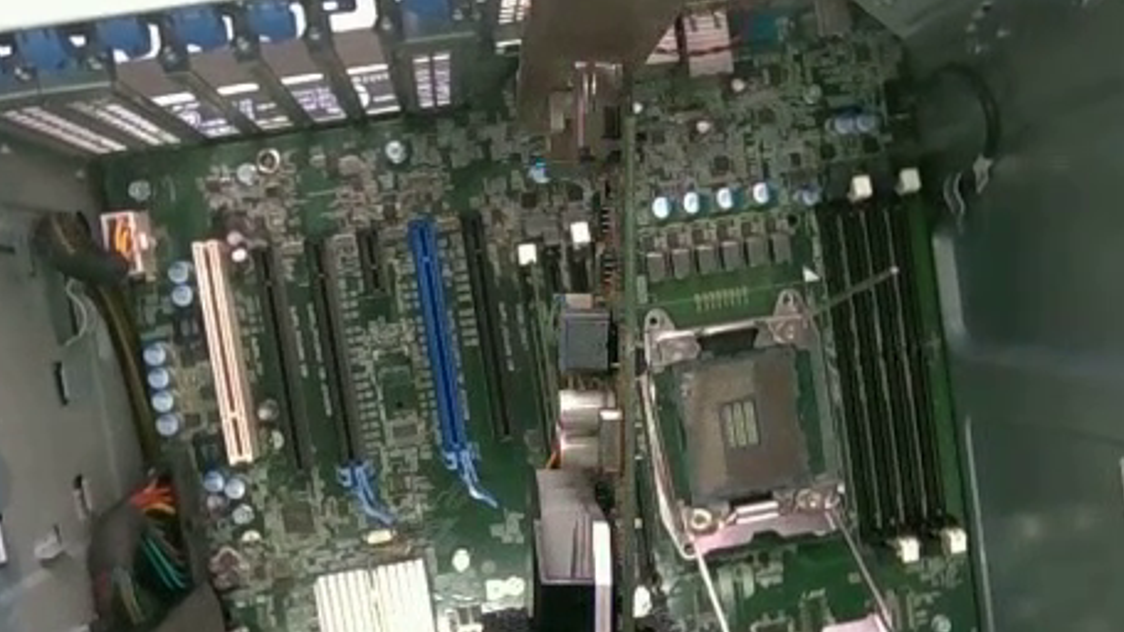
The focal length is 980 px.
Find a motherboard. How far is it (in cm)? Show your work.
Pixel: (384, 304)
Edge pixels: (191, 472), (940, 349)
Size in pixels = sqrt((940 - 191)^2 + (472 - 349)^2) = 759 px
Actual size ≈ 30.8 cm
Depth = focal length * actual size / size in pixels = 980 * 30.8 / 759 = 39.8 cm
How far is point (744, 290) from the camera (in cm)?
39.7
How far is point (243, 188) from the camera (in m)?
0.38
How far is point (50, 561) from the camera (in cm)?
29.2
